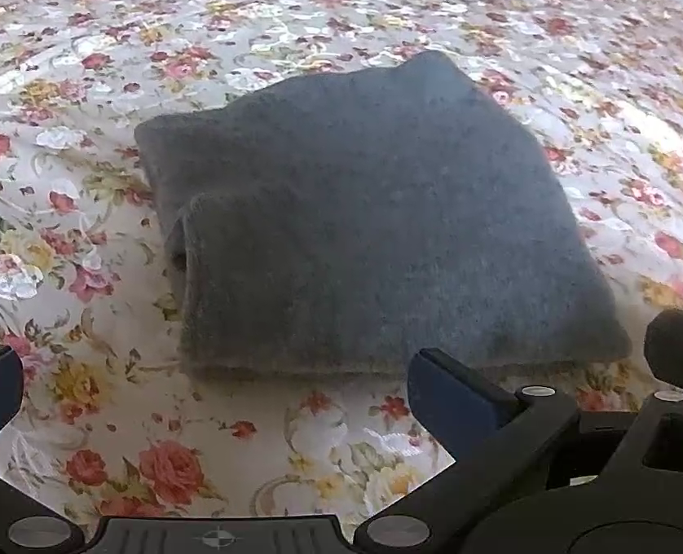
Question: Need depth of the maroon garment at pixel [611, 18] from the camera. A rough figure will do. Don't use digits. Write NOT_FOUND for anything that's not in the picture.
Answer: NOT_FOUND

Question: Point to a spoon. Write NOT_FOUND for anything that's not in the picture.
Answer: NOT_FOUND

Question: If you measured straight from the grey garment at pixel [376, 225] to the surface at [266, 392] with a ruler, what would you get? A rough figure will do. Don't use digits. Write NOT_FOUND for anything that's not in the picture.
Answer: Eight centimetres

